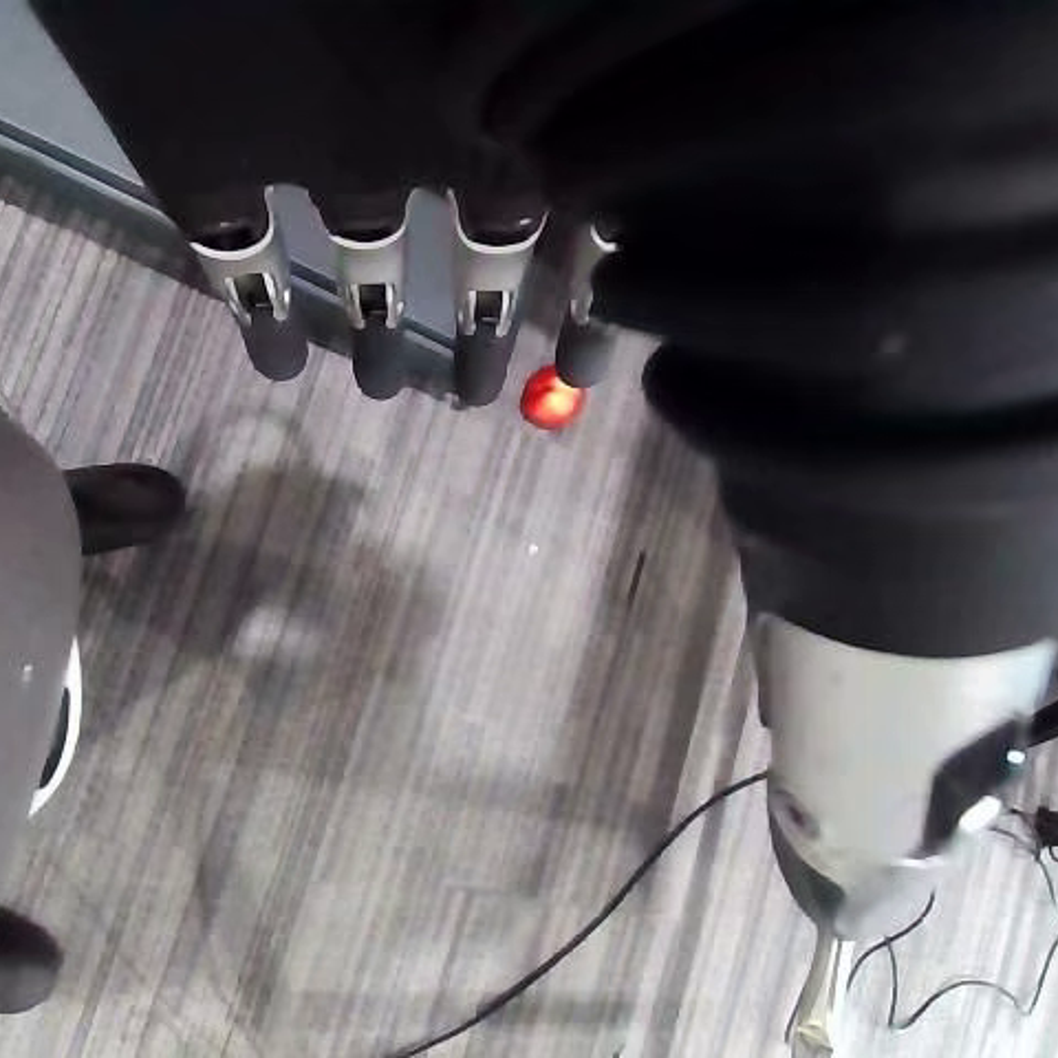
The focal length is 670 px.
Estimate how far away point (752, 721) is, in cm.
84.4
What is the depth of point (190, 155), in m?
0.08
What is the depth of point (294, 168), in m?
0.08
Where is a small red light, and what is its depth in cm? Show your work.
Pixel: (543, 408)
Edges: (527, 384), (573, 418)
Span in pixels = sqrt((573 - 527)^2 + (418 - 384)^2) = 57 px
Actual span ≈ 5.9 cm
Distance from the camera = focal length * actual span / span in pixels = 670 * 5.9 / 57 = 69.4 cm
